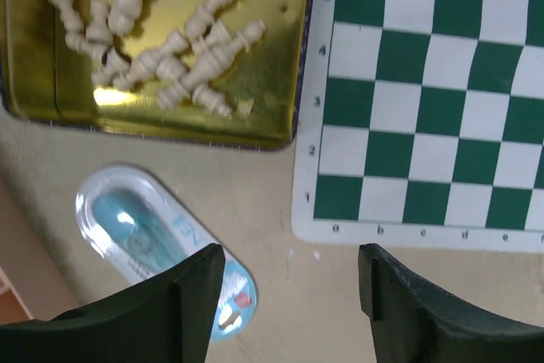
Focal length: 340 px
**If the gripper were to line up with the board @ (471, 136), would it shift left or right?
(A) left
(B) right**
B

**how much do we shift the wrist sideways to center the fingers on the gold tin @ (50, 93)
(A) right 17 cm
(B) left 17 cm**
B

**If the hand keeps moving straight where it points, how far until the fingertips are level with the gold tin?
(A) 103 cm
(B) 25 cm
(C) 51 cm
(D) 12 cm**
D

